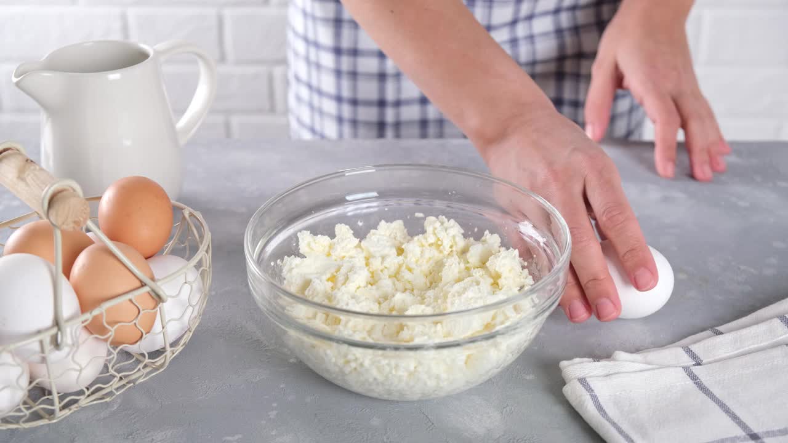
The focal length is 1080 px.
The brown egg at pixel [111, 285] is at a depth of 0.588 m.
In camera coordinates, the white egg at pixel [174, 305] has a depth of 0.635 m.
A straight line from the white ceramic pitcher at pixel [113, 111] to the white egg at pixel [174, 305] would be 0.177 m long.
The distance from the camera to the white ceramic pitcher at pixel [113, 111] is 0.742 m.
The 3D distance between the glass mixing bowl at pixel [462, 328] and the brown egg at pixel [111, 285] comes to 0.192 m.
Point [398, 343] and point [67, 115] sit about 0.311 m from each other.
